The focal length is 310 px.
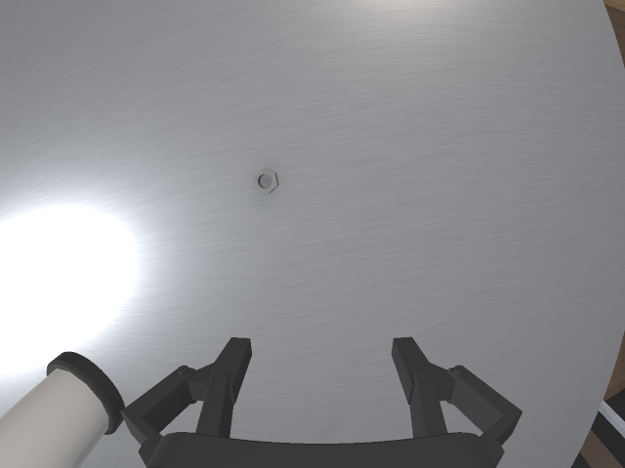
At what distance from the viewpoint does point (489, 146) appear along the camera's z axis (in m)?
0.166

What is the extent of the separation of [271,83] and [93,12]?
17.0 centimetres

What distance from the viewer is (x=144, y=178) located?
0.583ft

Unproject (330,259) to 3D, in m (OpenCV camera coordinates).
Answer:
(0.011, 0.015, 0.184)

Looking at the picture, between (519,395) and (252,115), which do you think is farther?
(519,395)

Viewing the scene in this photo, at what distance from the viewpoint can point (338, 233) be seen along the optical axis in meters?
0.180

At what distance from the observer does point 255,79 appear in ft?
0.538

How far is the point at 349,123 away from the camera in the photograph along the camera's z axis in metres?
0.167

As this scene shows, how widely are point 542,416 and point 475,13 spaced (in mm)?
354

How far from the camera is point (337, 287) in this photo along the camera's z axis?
0.187m

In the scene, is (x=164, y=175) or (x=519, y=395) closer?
(x=164, y=175)

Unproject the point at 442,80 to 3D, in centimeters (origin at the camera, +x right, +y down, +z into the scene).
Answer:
(7.8, -9.3, 15.9)

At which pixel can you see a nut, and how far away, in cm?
(258,182), 17.1 cm

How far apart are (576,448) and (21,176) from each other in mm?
674

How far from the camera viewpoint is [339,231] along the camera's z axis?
0.590ft

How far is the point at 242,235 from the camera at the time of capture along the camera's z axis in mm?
183

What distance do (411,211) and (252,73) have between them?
0.125m

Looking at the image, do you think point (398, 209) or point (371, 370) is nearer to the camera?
point (398, 209)
